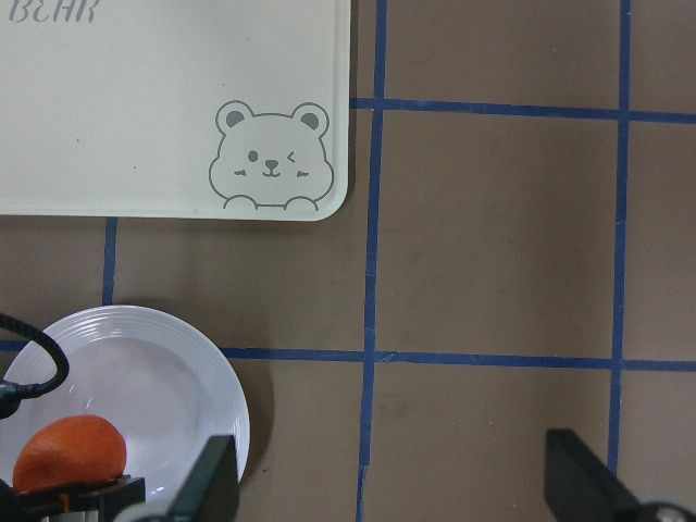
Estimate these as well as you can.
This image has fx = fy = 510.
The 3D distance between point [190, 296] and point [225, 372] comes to 83 mm.
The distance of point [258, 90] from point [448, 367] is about 318 mm.
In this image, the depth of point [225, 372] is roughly 445 mm.
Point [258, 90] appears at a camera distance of 476 mm.
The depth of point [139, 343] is 450 mm.
